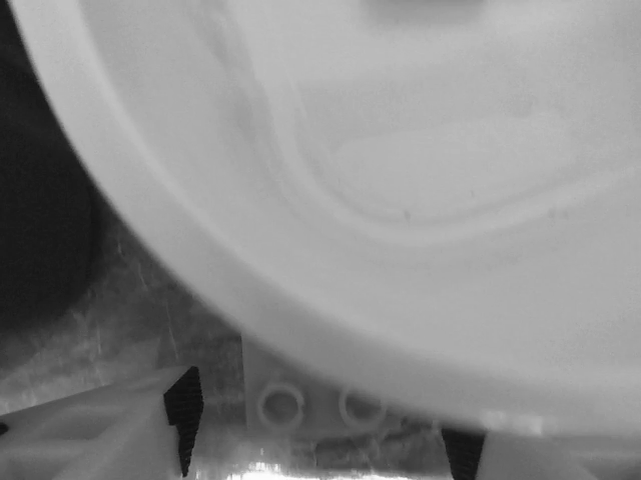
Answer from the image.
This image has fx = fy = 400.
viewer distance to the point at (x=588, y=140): 9.4 centimeters
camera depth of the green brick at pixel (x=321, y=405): 7.8 centimeters
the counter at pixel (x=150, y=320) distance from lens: 10.0 centimeters
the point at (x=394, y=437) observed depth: 9.8 centimeters
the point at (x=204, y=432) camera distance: 10.0 centimeters
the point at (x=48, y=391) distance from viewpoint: 10.1 centimeters
